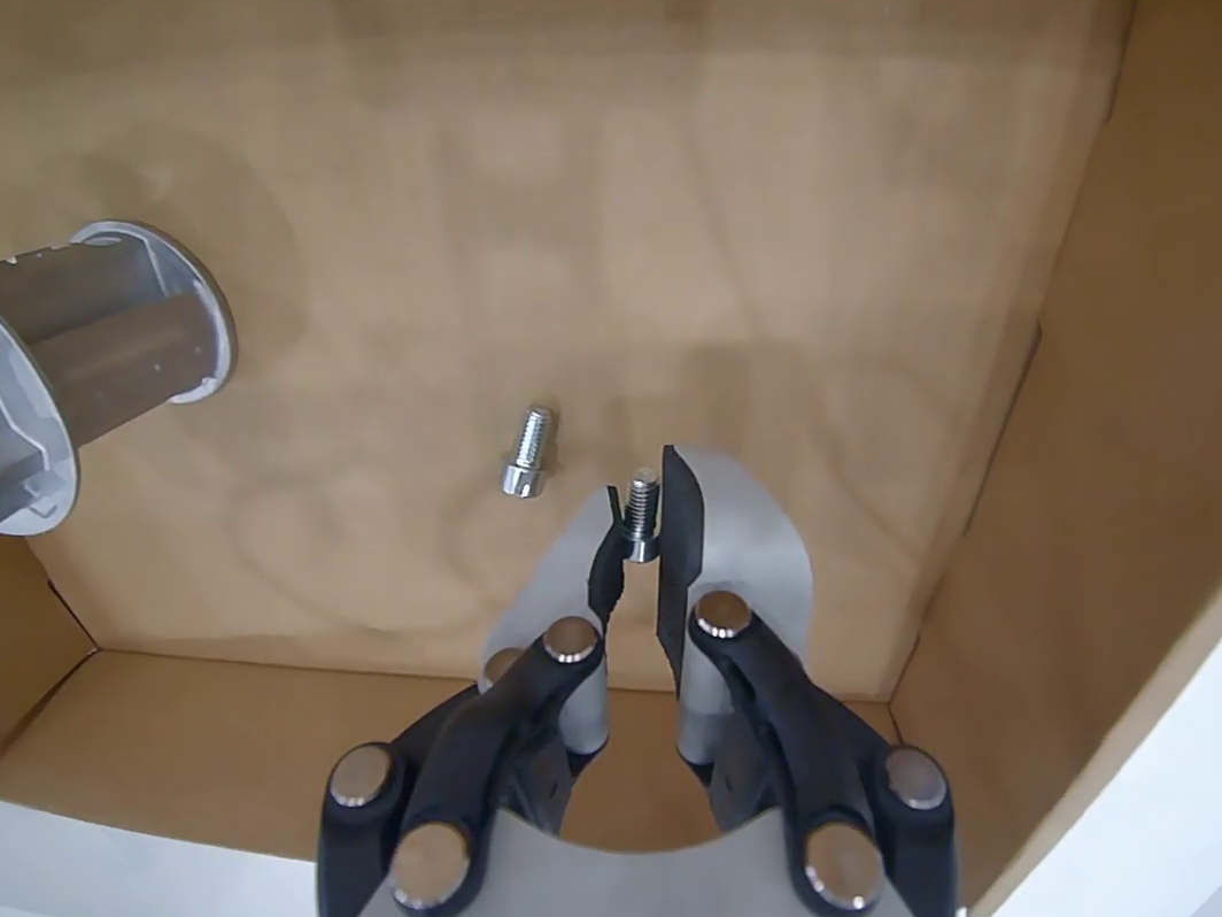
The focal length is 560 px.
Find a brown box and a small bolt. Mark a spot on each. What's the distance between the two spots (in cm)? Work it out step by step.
Brown box: at (750, 199), depth ~ 11.9 cm
Small bolt: at (642, 498), depth ~ 12.1 cm
Gap in the image plane ~ 7.0 cm
Depth gap = 12.1 - 11.9 = 0.2 cm
Total distance = sqrt(gap in the image plane**2 + depth gap**2) = sqrt(7.0**2 + 0.2**2) = 7.0 cm
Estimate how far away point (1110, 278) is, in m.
0.11
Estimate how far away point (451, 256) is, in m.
0.13
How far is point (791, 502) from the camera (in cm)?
15.7
